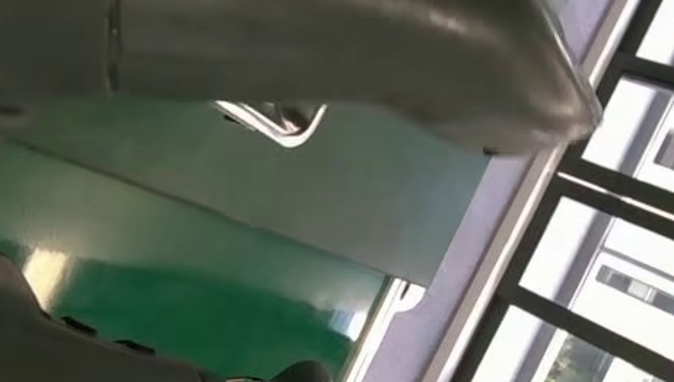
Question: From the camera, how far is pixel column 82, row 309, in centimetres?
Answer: about 39.4 centimetres

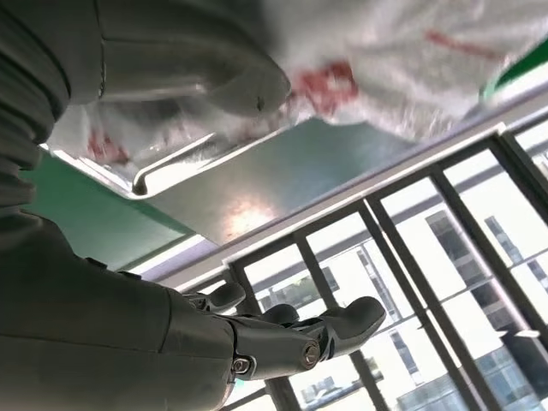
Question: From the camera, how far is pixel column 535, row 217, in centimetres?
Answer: about 239.0 centimetres

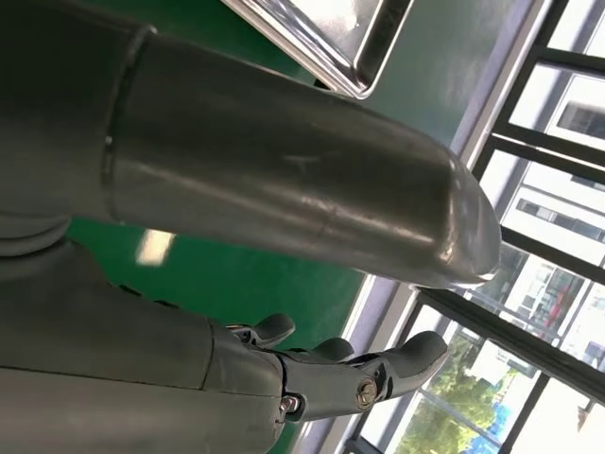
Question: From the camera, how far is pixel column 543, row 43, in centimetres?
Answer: about 230.6 centimetres

